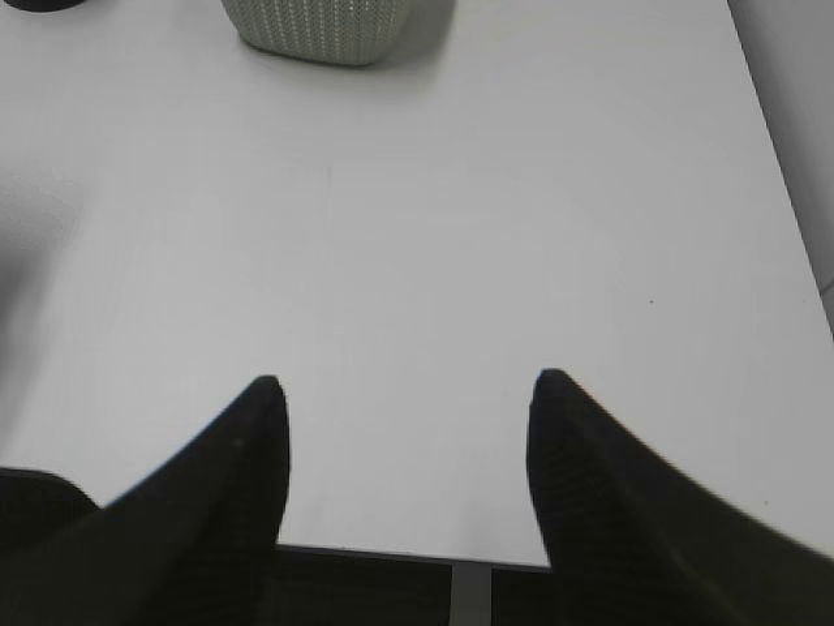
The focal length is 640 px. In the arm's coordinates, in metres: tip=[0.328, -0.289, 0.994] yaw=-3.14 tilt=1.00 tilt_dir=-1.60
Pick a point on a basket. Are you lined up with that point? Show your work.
Basket: pixel (326, 31)
Spot straight below the gripper: (381, 594)
Gap right in the picture: about -0.045 m
Gap up in the picture: about 0.349 m
Picture right, in the arm's axes = (cos(yaw), sin(yaw)) = (cos(-3.14), sin(-3.14)) = (-1.000, -0.002)
Picture up, in the arm's axes = (-sin(yaw), cos(yaw)) = (0.002, -1.000)
Move = gap right * picture right + gap up * picture up = -0.045 * (-1.000, -0.002) + 0.349 * (0.002, -1.000) = (0.046, -0.349) m
New position = tip + move = (0.328, -0.289) + (0.046, -0.349) = (0.374, -0.638) m
Length of the move = sqrt(0.046^2 + (-0.349)^2) = 0.352 m
Lined up (within 0.02 m)? 0.352 >= 0.02, so no
